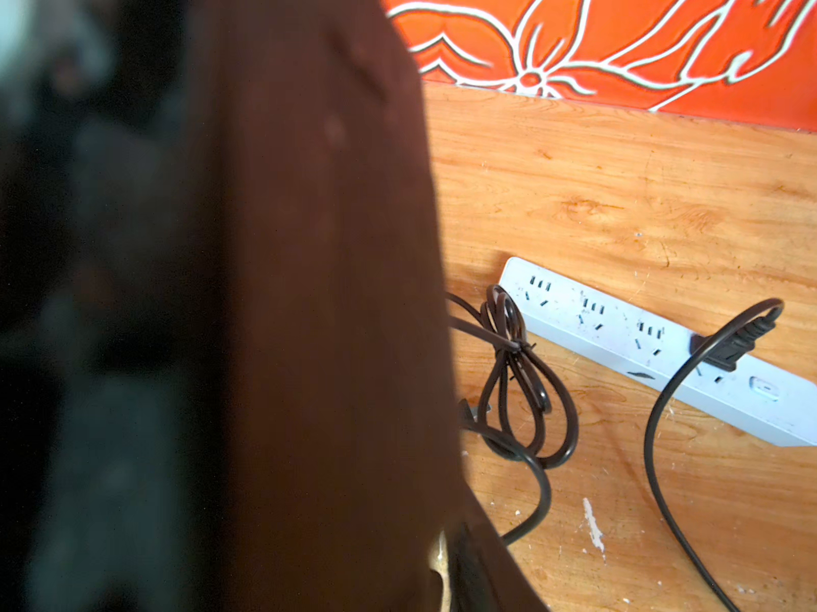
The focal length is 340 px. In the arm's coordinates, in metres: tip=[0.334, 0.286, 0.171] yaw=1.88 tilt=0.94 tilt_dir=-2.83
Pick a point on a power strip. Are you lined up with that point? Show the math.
Power strip: pixel (765, 400)
Going straight down, the gripper lands at: (390, 491)
Gap right in the image ≈ 0.263 m
Gap up in the image ≈ 0.055 m
Image right, in the arm's axes = (cos(yaw), sin(yaw)) = (cos(1.88), sin(1.88)) = (-0.304, 0.953)
Image up, in the arm's axes = (-sin(yaw), cos(yaw)) = (-0.953, -0.304)
Move = gap right * image right + gap up * image up = 0.263 * (-0.304, 0.953) + 0.055 * (-0.953, -0.304) = (-0.132, 0.234) m
New position = tip + move = (0.334, 0.286) + (-0.132, 0.234) = (0.202, 0.520) m
Length of the move = sqrt((-0.132)^2 + 0.234^2) = 0.269 m
Lined up (within 0.02 m)? 0.269 >= 0.02, so no
